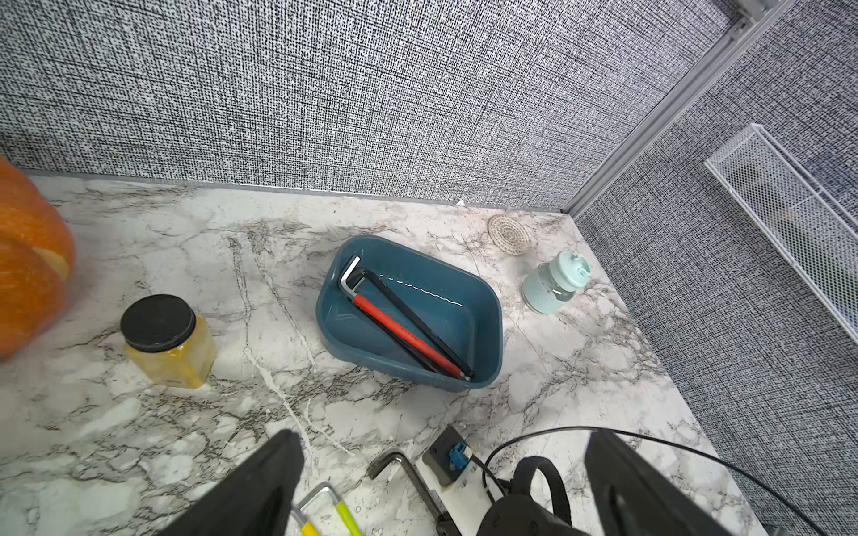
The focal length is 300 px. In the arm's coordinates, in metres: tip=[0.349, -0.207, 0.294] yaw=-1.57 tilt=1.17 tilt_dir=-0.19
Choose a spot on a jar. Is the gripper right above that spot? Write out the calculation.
Jar: pixel (171, 347)
Going straight down, the gripper lands at: (321, 495)
Offset right in the picture: about -0.143 m
Offset up in the picture: about 0.082 m
Picture right, in the arm's axes = (cos(yaw), sin(yaw)) = (cos(-1.57), sin(-1.57)) = (0.001, -1.000)
Picture up, in the arm's axes = (-sin(yaw), cos(yaw)) = (1.000, 0.001)
Move = offset right * picture right + offset up * picture up = -0.143 * (0.001, -1.000) + 0.082 * (1.000, 0.001) = (0.082, 0.143) m
New position = tip + move = (0.349, -0.207) + (0.082, 0.143) = (0.431, -0.064) m
Distance to move = sqrt(0.082^2 + 0.143^2) = 0.165 m
Lined up (within 0.02 m)? 0.165 >= 0.02, so no
